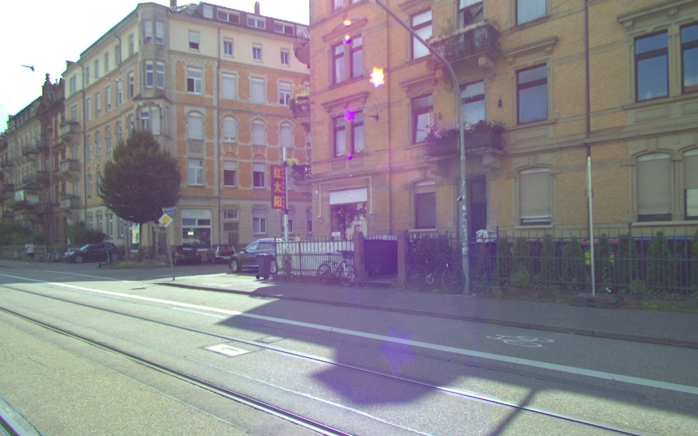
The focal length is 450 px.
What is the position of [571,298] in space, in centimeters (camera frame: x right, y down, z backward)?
(479, 169, -957)

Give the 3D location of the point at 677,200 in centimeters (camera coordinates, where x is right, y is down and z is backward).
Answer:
(974, -49, -1327)

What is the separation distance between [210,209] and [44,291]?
923 inches

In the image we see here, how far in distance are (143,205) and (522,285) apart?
26767 millimetres

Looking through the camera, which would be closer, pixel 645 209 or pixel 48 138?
pixel 645 209

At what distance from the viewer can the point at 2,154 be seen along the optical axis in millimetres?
68887

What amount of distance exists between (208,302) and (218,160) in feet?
95.5

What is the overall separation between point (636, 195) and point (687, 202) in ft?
4.24

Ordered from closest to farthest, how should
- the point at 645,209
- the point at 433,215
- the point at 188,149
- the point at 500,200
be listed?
the point at 645,209, the point at 500,200, the point at 433,215, the point at 188,149

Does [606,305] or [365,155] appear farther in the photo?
[365,155]

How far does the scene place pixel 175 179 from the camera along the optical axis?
31.6 meters

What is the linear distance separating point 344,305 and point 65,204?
46.1m

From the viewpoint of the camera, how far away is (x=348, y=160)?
71.6ft

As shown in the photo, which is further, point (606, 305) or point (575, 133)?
point (575, 133)

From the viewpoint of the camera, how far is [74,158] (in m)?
47.5

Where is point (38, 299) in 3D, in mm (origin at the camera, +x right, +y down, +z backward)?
(-8532, 2182, -12171)

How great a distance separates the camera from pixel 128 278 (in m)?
20.8

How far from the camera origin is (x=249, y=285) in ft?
48.9

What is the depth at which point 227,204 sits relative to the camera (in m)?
38.6

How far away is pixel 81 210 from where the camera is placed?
150ft

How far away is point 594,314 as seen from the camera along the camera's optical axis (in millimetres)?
8193

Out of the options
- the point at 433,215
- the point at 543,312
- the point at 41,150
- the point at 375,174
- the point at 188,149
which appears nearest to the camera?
the point at 543,312

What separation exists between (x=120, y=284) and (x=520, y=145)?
16.1 meters
